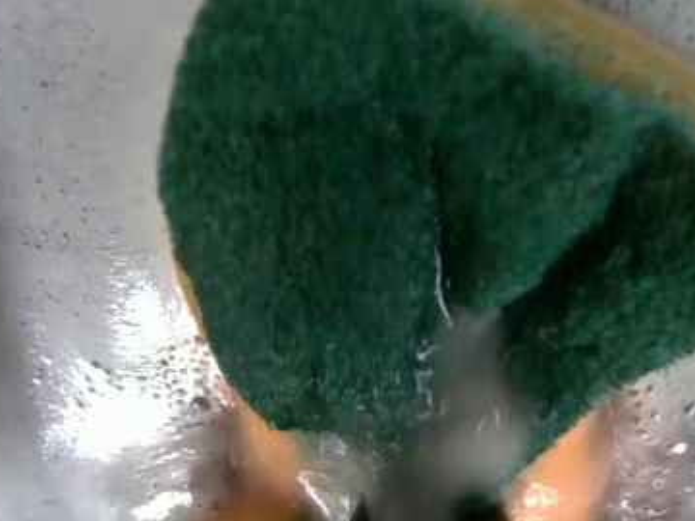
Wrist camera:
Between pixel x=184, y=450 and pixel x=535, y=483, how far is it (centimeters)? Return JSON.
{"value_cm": 5.6}
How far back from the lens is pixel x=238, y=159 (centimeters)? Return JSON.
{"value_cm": 8.5}
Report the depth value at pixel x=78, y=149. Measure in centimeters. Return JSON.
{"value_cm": 8.9}
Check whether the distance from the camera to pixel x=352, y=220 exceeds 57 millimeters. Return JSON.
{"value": true}
